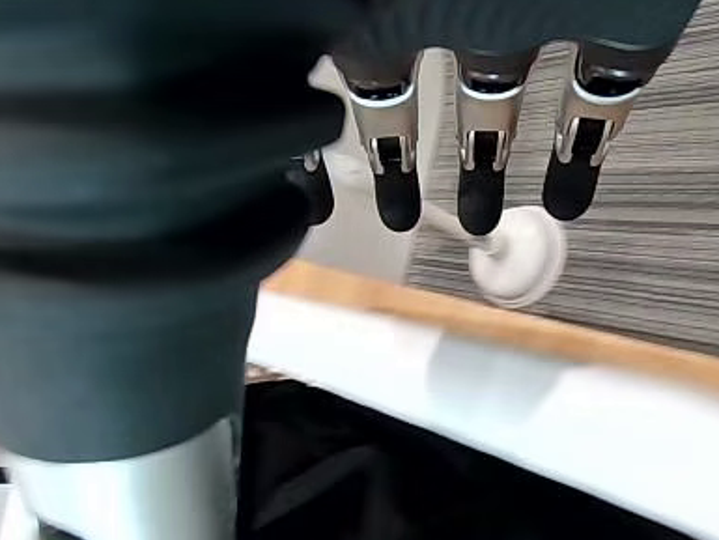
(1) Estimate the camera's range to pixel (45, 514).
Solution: The z-distance from the camera to pixel (45, 514) is 9.3cm.
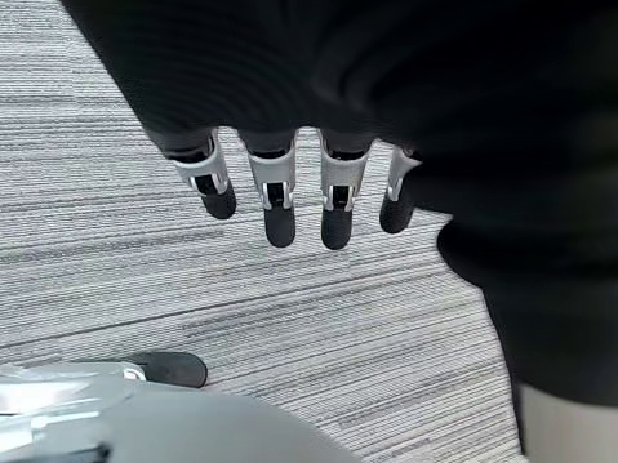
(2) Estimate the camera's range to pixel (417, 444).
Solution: The z-distance from the camera to pixel (417, 444) is 58.2cm.
